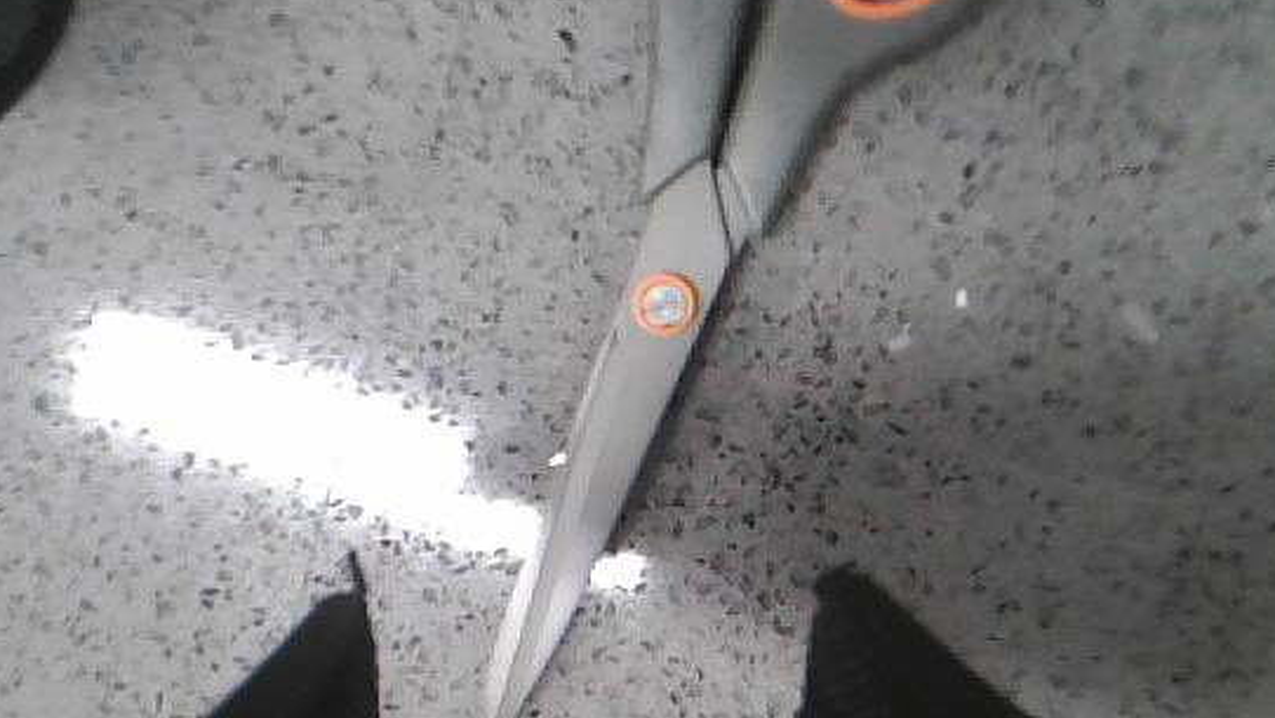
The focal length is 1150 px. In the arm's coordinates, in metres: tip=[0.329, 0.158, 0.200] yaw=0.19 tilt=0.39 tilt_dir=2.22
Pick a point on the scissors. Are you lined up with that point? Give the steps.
Scissors: pixel (662, 288)
Going straight down, the gripper lands at: (689, 526)
Offset right in the picture ≈ -0.002 m
Offset up in the picture ≈ 0.042 m
Picture right, in the arm's axes = (cos(yaw), sin(yaw)) = (cos(0.19), sin(0.19)) = (0.982, 0.189)
Picture up, in the arm's axes = (-sin(yaw), cos(yaw)) = (-0.189, 0.982)
Move = offset right × picture right + offset up × picture up = -0.002 × (0.982, 0.189) + 0.042 × (-0.189, 0.982) = (-0.010, 0.041) m
Target = tip + move = (0.329, 0.158) + (-0.010, 0.041) = (0.319, 0.199) m
Distance to move = √((-0.010)² + 0.041²) = 0.042 m
Lined up (within 0.02 m)? 0.042 ≥ 0.02, so no
